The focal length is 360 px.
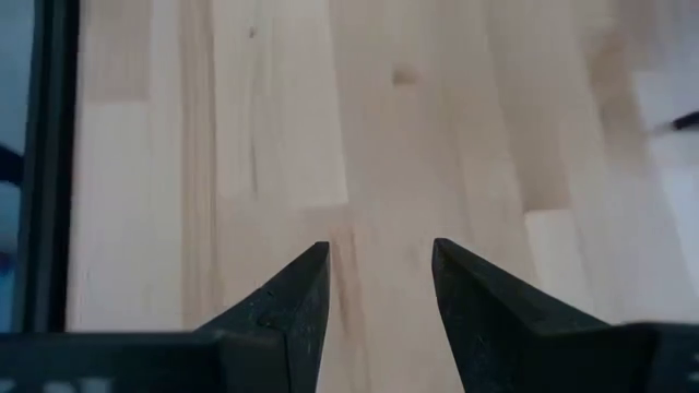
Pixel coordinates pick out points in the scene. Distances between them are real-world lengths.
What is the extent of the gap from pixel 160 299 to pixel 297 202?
0.112 m

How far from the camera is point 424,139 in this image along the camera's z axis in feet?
0.944

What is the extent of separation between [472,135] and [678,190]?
198 mm

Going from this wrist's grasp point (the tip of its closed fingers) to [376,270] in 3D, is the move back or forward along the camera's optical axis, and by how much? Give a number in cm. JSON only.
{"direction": "forward", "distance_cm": 15.1}

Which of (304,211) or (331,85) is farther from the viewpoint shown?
(331,85)

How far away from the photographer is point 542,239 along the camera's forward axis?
285 millimetres

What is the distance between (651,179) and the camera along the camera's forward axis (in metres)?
0.312

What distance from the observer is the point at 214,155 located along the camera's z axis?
0.856 feet

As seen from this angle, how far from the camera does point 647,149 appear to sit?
31.8 centimetres

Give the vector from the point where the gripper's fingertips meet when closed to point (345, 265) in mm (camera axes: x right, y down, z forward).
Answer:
(-12, 31, 148)

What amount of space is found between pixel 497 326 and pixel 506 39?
0.324m

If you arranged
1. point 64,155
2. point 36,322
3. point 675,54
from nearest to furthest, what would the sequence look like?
1. point 36,322
2. point 64,155
3. point 675,54

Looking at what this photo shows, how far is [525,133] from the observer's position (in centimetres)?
30.3

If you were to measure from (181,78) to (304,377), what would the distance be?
0.264 metres

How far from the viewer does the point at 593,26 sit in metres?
0.339

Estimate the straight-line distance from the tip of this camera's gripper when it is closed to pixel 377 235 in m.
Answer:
0.157

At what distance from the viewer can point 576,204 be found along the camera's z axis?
0.296 metres

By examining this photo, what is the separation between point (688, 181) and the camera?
1.040 feet

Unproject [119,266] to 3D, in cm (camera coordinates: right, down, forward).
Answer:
(-15.2, 4.7, 23.5)

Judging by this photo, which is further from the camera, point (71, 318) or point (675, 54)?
point (675, 54)

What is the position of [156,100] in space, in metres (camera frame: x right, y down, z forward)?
(-0.142, -0.072, 0.263)

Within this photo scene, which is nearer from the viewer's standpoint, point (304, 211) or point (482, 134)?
point (304, 211)

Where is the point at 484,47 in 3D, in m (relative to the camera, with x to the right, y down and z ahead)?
(0.122, -0.133, 0.315)

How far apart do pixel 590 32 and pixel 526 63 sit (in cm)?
8.2

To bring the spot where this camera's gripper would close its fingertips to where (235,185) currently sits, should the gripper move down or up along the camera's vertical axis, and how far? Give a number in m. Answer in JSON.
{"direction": "up", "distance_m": 0.027}

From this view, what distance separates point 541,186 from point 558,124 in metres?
0.061

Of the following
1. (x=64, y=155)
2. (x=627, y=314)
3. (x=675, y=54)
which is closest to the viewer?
(x=64, y=155)
